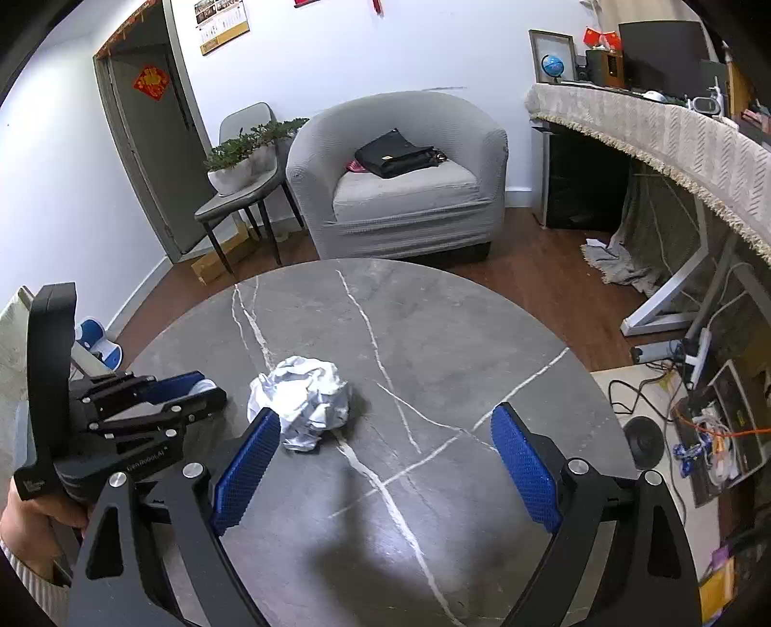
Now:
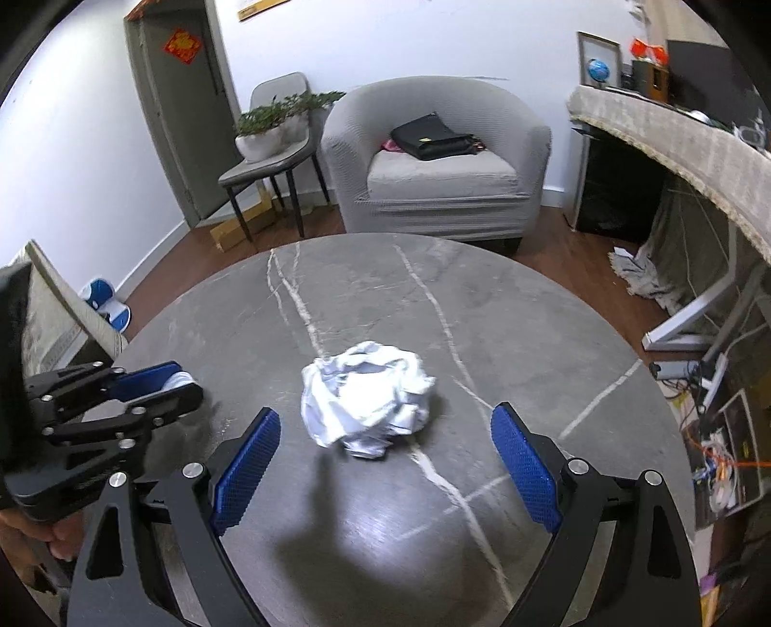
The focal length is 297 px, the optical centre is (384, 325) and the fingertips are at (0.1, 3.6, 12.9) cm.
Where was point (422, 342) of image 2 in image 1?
[352, 354]
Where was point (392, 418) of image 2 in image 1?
[309, 415]
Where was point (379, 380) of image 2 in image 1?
[299, 385]
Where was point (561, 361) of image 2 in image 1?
[479, 359]
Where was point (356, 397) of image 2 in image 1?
[282, 401]
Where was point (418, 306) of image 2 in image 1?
[351, 323]
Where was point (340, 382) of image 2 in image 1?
[274, 391]
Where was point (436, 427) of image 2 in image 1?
[360, 423]
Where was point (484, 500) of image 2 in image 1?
[400, 484]
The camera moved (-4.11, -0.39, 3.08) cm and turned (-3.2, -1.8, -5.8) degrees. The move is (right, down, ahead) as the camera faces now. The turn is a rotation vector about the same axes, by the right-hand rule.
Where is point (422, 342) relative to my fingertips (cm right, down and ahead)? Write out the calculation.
Match in image 1: (352, 354)
Lens distortion: small
With the camera's turn undone = (352, 354) rotated by (3.2, 1.8, 5.8) degrees = (360, 334)
Parallax in x = 360 - 422 = -62 px
Pixels from centre = 360 - 384 = -24 px
Depth = (focal length * move right - pixels from centre * move ahead) / parallax = (297 * (-4.11) - (-24) * 3.08) / (-62) = (-1220.67 - (-73.92)) / (-62) = -1146.75 / (-62) = 18.5 cm
Right of the camera = (x - centre x) * depth / focal length = (422 - 384) * 18.5 / 297 = 2.4 cm
Down from the camera = (y - centre y) * depth / focal length = (342 - 325) * 18.5 / 297 = 1.1 cm
From the fingertips = (right, down, depth) - fingertips = (2.4, 1.1, 18.5) - (0.1, 3.6, 12.9) = (2.3, -2.5, 5.6) cm
Between the fingers? no
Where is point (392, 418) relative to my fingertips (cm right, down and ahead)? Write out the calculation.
Match in image 1: (309, 415)
Lens distortion: small
With the camera's turn undone = (309, 415) rotated by (3.2, 1.8, 5.8) degrees = (312, 389)
Parallax in x = 312 - 392 = -80 px
Pixels from centre = 312 - 384 = -72 px
Depth = (focal length * move right - pixels from centre * move ahead) / parallax = (297 * (-4.11) - (-72) * 3.08) / (-80) = (-1220.67 - (-221.76)) / (-80) = -998.91 / (-80) = 12.5 cm
Right of the camera: about 0.3 cm
Down from the camera: about 4.1 cm
From the fingertips = (right, down, depth) - fingertips = (0.3, 4.1, 12.5) - (0.1, 3.6, 12.9) = (0.2, 0.5, -0.4) cm
Between the fingers? yes
